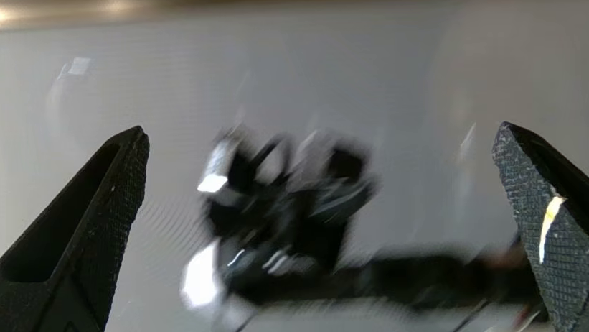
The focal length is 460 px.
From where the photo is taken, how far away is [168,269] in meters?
0.98

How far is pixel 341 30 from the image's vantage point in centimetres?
90.5

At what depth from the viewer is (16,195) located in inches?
36.29

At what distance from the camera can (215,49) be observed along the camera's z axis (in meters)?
0.90

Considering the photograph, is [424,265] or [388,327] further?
[388,327]

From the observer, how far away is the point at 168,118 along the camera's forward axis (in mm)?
916

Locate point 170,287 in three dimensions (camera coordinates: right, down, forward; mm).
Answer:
(-266, 257, 987)

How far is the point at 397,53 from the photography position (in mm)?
924

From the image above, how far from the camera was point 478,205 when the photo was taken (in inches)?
39.73

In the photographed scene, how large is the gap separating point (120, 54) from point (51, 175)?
0.28 metres

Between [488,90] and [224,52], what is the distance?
0.54 metres

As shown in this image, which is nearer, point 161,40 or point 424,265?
point 424,265

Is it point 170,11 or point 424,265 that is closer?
point 424,265

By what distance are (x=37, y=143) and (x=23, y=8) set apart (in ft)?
0.84

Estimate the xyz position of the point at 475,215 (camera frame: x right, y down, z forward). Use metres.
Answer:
(0.386, 0.106, 1.012)

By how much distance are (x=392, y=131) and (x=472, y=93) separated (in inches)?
7.10

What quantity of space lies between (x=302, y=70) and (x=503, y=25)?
1.347 ft

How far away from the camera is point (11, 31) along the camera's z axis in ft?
2.82

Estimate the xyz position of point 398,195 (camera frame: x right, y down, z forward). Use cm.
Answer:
(21.7, 6.2, 99.0)

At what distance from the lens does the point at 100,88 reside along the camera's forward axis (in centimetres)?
89.4

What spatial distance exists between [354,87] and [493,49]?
0.29 m
